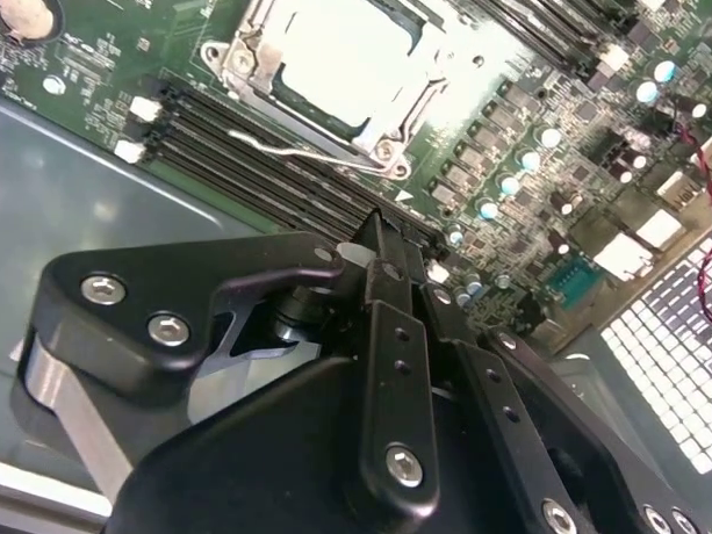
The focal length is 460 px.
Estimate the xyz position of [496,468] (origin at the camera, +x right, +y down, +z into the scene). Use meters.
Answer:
(0.023, 0.033, 0.074)

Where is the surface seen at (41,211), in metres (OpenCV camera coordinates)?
(-0.151, -0.026, 0.218)

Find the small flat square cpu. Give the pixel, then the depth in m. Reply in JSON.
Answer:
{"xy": [339, 53], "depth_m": 0.182}

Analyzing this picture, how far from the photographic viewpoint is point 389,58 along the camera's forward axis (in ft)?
0.603

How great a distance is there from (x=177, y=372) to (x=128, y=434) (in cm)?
1.1

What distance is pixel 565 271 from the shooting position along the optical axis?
24.2 cm

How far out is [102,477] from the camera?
67 millimetres

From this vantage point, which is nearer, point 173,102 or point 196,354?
point 196,354

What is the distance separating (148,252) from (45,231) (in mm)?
180

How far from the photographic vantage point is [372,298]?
0.351ft

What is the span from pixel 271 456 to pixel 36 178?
8.11 inches

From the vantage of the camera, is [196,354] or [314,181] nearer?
[196,354]

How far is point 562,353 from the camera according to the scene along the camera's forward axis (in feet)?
0.765

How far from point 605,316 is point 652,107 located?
9.7cm

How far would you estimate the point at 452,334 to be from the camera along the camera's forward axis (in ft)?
0.368

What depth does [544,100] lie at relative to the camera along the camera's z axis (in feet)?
0.655

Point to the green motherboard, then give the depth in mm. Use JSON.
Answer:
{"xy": [532, 128], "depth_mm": 206}

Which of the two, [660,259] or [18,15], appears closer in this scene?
[18,15]

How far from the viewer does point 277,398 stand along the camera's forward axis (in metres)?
0.075
